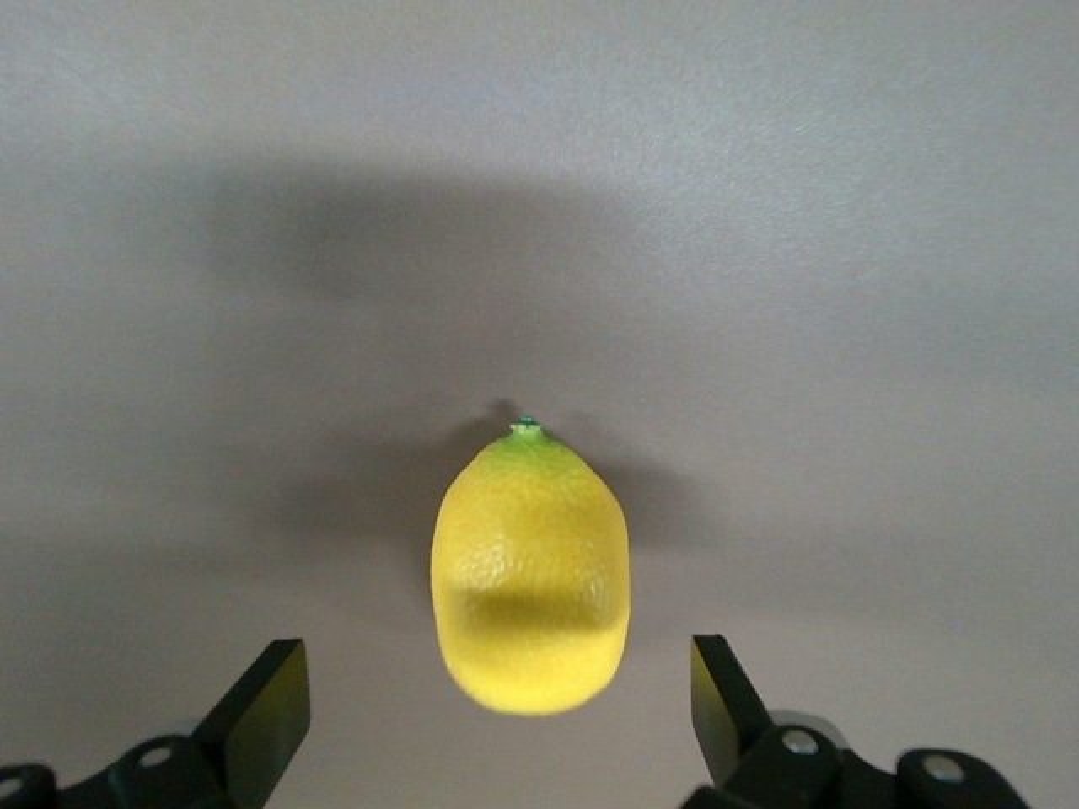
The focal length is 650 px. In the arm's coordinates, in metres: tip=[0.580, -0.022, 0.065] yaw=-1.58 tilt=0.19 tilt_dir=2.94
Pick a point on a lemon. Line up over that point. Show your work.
Lemon: pixel (530, 551)
Going straight down, the gripper lands at: (502, 628)
Gap right in the picture ≈ 0.008 m
Gap up in the picture ≈ 0.020 m
Picture right, in the arm's axes = (cos(yaw), sin(yaw)) = (cos(-1.58), sin(-1.58)) = (-0.009, -1.000)
Picture up, in the arm's axes = (-sin(yaw), cos(yaw)) = (1.000, -0.009)
Move = gap right × picture right + gap up × picture up = 0.008 × (-0.009, -1.000) + 0.020 × (1.000, -0.009) = (0.020, -0.008) m
Target = tip + move = (0.580, -0.022) + (0.020, -0.008) = (0.600, -0.030) m
Distance to move = √(0.020² + (-0.008)²) = 0.022 m
Already lined up (within 0.02 m)? 0.022 ≥ 0.02, so no
